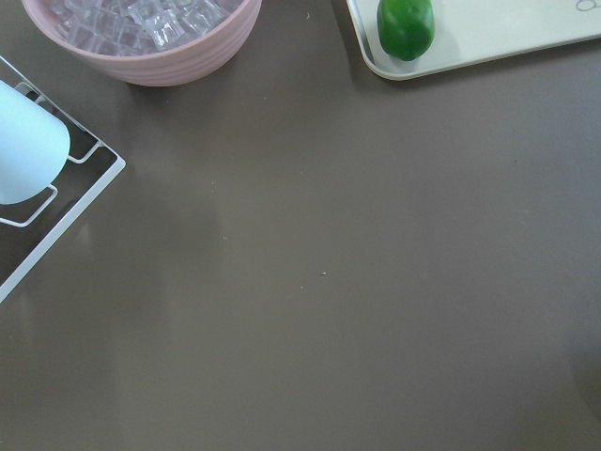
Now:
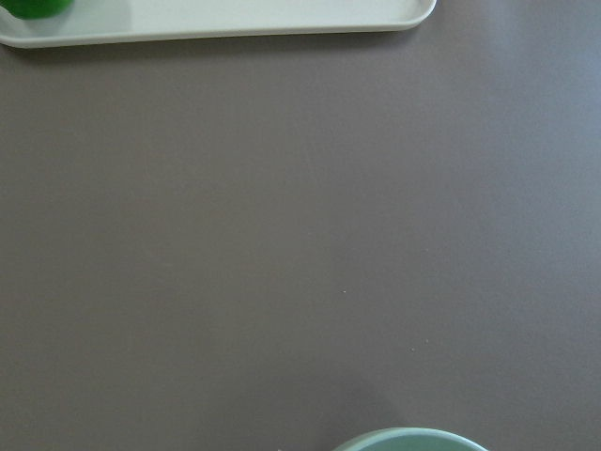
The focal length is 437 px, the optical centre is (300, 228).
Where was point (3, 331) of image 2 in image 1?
[430, 258]
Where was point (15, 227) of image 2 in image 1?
[421, 194]
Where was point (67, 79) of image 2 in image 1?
[427, 97]
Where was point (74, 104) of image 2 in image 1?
[436, 112]
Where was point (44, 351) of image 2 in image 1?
[458, 269]
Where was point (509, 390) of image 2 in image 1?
out of view
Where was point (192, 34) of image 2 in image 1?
[504, 54]
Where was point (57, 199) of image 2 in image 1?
[442, 174]
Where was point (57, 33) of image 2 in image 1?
[416, 68]
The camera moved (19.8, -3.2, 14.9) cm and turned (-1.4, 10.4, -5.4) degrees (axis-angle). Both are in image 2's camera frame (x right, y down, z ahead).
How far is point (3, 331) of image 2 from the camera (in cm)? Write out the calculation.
Match in image 1: (430, 258)
Lens distortion: small
Without the rotation = (430, 258) rotated by (1.4, -10.4, 5.4) degrees = (344, 254)
Disparity in x = 344 − 3 = 341 px
Pixels from centre = 344 − 300 = 44 px
Depth = (focal length × move right − pixels from centre × move ahead) ÷ disparity = (437 × 19.8 − 44 × 14.9) ÷ 341 = (8652.6 − 655.6) ÷ 341 = 7997 ÷ 341 = 23.5 cm
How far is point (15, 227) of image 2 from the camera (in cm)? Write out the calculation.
Match in image 1: (421, 194)
Lens distortion: small
Without the rotation = (421, 194) rotated by (1.4, -10.4, 5.4) degrees = (342, 192)
Disparity in x = 342 − 15 = 327 px
Pixels from centre = 342 − 300 = 42 px
Depth = (focal length × move right − pixels from centre × move ahead) ÷ disparity = (437 × 19.8 − 42 × 14.9) ÷ 327 = (8652.6 − 625.8) ÷ 327 = 8026.8 ÷ 327 = 24.5 cm
